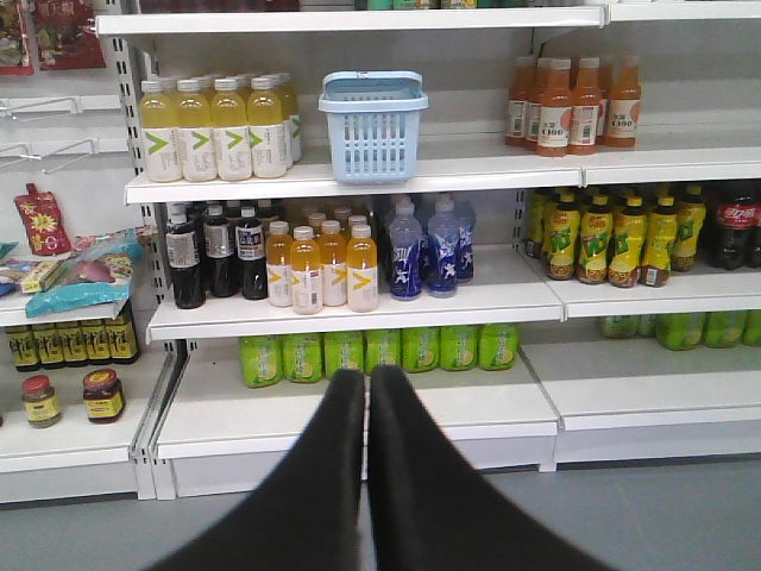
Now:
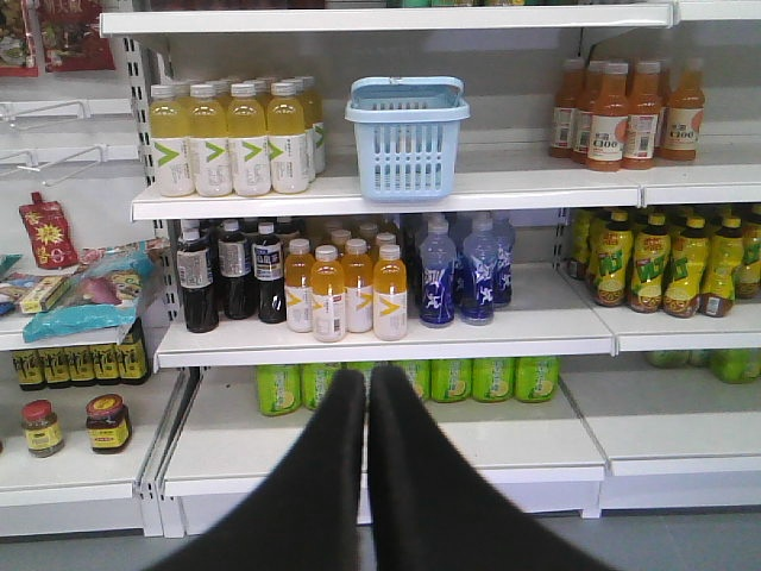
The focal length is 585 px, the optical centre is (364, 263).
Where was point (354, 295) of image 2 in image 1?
[330, 271]
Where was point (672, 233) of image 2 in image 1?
[614, 212]
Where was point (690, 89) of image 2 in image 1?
[627, 83]
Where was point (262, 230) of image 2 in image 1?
[244, 214]
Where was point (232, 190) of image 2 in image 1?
[217, 176]
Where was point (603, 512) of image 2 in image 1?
[558, 465]
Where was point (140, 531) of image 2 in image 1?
[135, 494]
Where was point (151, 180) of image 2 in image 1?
[139, 170]
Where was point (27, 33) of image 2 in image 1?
[23, 35]
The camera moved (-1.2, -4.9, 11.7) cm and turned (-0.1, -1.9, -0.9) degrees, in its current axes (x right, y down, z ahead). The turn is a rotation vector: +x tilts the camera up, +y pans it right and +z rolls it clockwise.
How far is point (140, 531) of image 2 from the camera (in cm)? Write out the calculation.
In image 1: (135, 494)
Lens distortion: small
With the camera's turn undone = (135, 494) rotated by (0.1, 1.9, 0.9) degrees = (154, 487)
Parallax in y = 487 - 531 = -44 px
Pixels from centre = 487 - 263 = 224 px
Depth = (focal length · move down - pixels from centre · move ahead) / parallax = (585 · (-4.9) - 224 · 11.7) / (-44) = (-2866.5 - 2620.8) / (-44) = -5487.3 / (-44) = 124.7 cm
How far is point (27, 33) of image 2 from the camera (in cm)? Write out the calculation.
In image 1: (23, 35)
Lens distortion: small
With the camera's turn undone = (23, 35) rotated by (0.1, 1.9, 0.9) degrees = (52, 33)
Parallax in x = 52 - 27 = 25 px
Pixels from centre = 52 - 364 = -312 px
Depth = (focal length · move right - pixels from centre · move ahead) / parallax = (585 · (-1.2) - (-312) · 11.7) / 25 = (-702 - (-3650.4)) / 25 = 2948.4 / 25 = 117.9 cm
